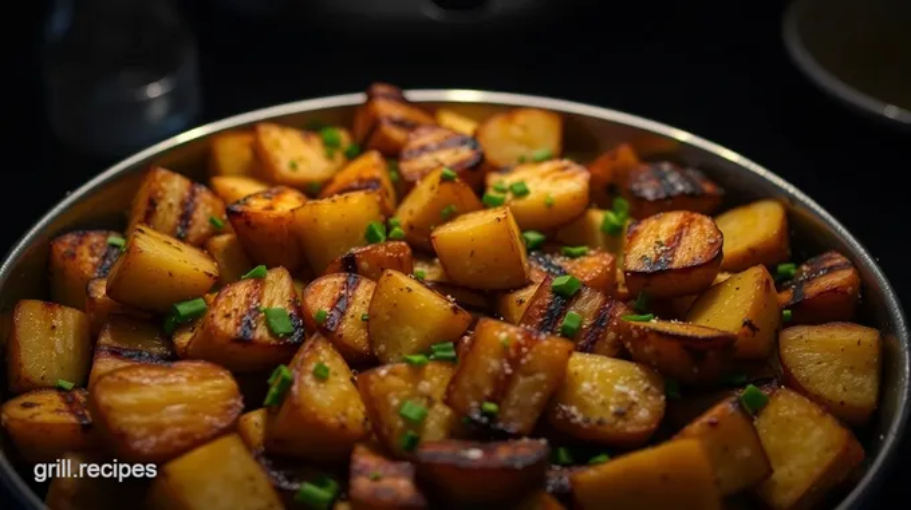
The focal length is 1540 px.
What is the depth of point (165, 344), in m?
0.527
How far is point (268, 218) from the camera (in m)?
0.549
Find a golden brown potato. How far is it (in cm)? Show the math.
Pixel: (164, 408)
Opposite edges: (93, 418), (240, 398)
Size in pixels = √((240 − 93)² + (418 − 398)²) = 148 px
Physical size ≈ 4.6 cm
Depth = focal length × physical size ÷ size in pixels = 1540 × 4.6 ÷ 148 = 47.9 cm
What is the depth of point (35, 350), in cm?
51.9
